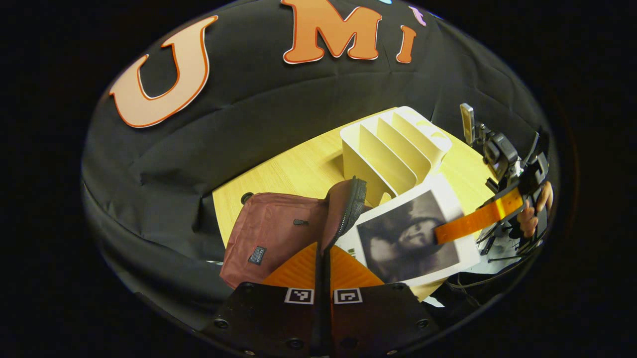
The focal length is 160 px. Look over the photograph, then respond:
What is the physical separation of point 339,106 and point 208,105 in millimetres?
473

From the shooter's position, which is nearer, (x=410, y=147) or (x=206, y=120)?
(x=206, y=120)

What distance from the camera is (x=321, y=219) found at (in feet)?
1.25

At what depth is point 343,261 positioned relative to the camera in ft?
0.35

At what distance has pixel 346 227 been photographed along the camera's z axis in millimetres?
141

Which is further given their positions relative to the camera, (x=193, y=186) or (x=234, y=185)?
(x=234, y=185)

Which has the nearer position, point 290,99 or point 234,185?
point 290,99

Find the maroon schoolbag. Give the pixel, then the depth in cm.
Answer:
(271,233), 35.4 cm

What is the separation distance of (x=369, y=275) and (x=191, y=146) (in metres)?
0.49

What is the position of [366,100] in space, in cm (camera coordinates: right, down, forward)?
(22.2, -41.1, 60.3)

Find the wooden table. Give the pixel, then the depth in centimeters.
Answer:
(293,171), 58.0 centimeters

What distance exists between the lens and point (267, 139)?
51.8 centimetres

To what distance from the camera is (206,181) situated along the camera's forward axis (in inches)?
19.20

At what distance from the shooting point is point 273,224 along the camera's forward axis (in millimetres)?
369

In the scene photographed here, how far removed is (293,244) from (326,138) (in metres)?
0.51

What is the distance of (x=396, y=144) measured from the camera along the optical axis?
0.45m

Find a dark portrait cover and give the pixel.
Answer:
(408, 238)

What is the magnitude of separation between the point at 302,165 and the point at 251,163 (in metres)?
0.20

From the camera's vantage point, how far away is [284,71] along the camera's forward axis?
31.0cm

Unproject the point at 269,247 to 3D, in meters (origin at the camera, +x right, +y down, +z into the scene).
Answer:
(-0.109, 0.175, 0.330)

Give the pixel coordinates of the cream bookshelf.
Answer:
(393, 149)
